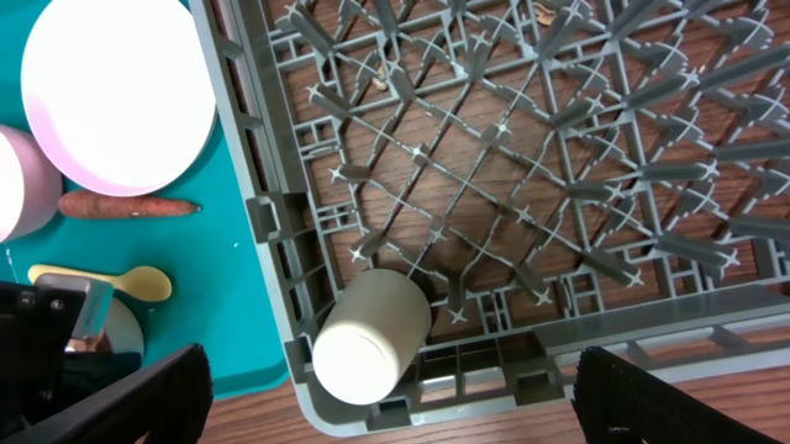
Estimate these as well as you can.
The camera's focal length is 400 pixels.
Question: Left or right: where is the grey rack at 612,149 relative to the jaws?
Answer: right

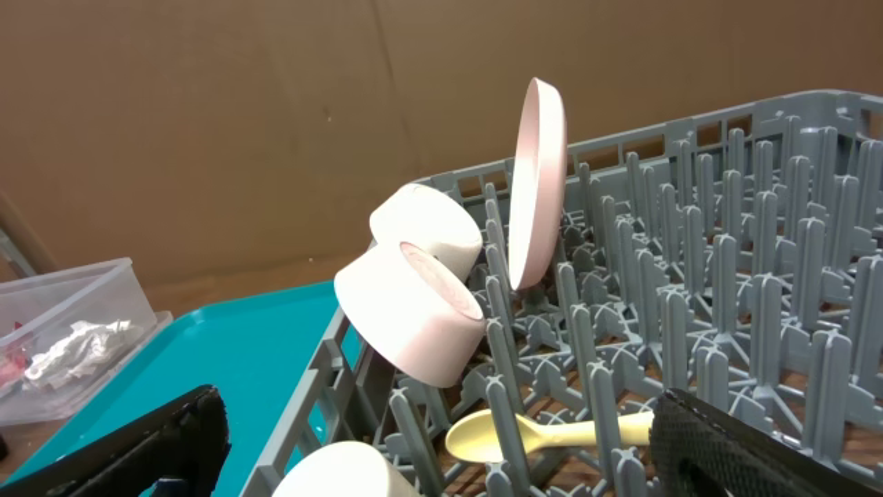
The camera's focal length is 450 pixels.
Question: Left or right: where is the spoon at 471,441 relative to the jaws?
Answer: right

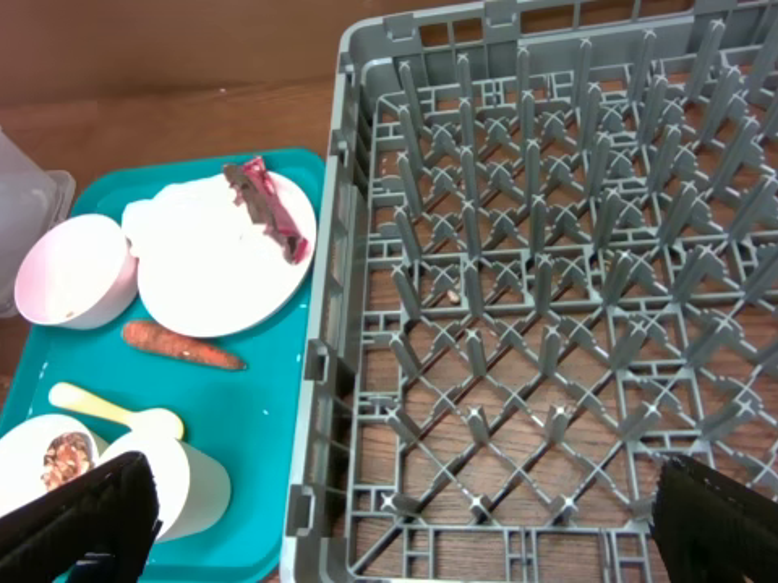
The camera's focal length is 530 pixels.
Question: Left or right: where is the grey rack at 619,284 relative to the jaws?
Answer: right

